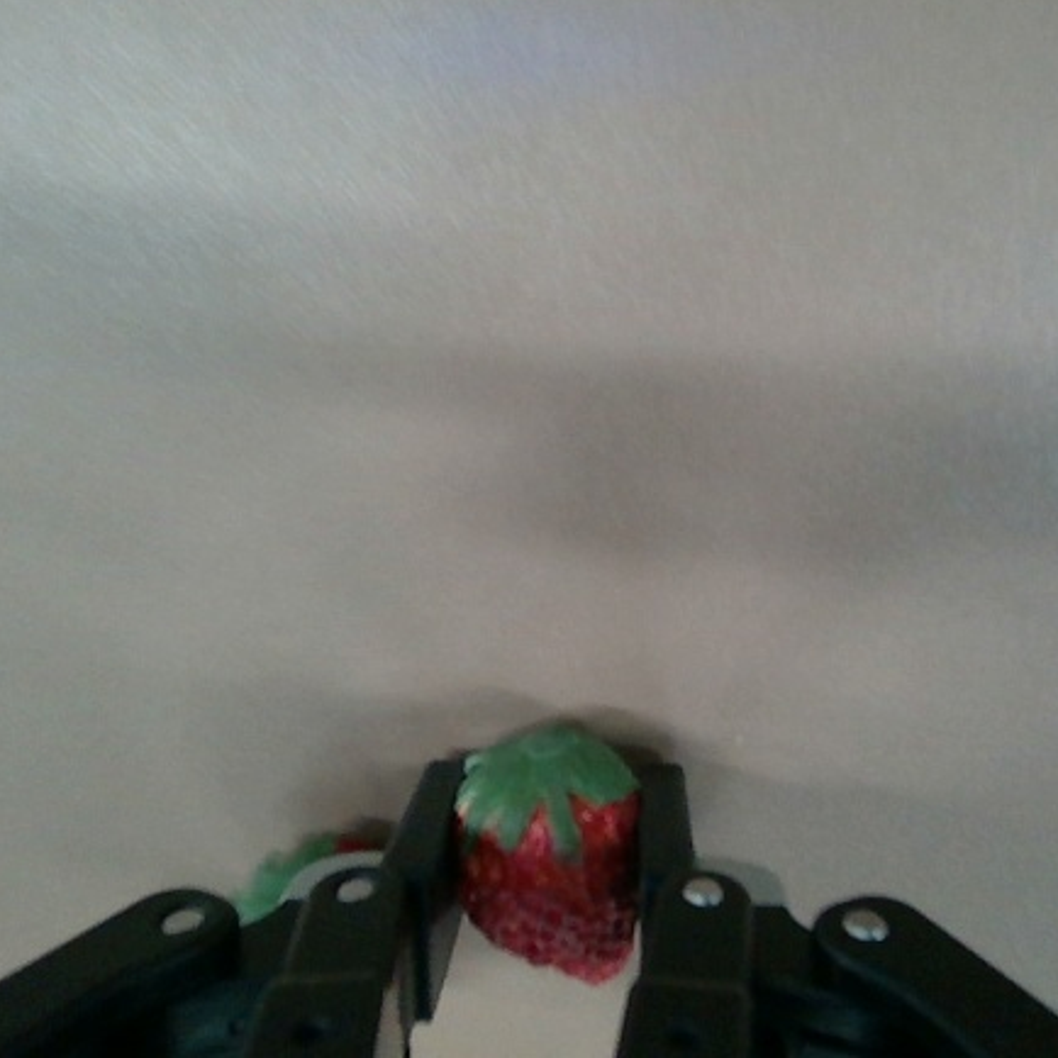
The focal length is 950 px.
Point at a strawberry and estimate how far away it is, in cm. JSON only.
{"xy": [547, 800], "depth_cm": 13.9}
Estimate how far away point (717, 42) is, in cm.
13.5
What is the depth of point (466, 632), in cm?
15.5
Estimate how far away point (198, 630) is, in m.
0.156
